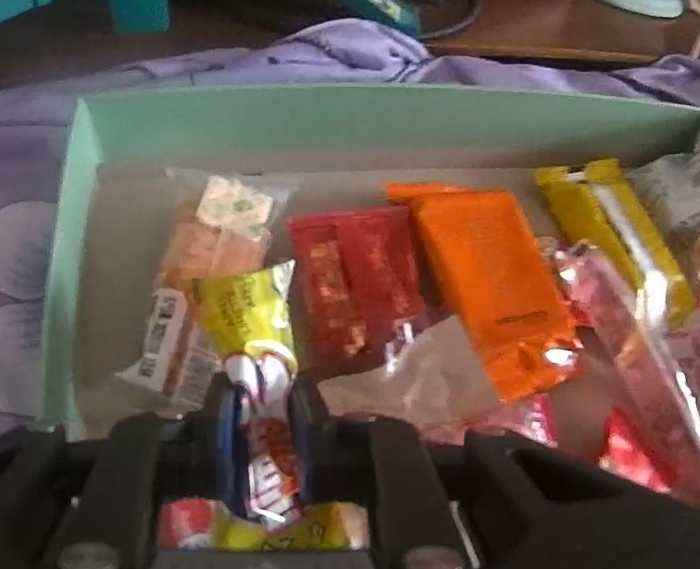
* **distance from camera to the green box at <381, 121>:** 27.8 centimeters.
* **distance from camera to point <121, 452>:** 8.2 centimeters.
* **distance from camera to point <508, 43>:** 39.8 centimeters.
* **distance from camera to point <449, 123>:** 28.8 centimeters.
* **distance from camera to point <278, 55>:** 30.9 centimeters.
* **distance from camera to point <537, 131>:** 30.5 centimeters.
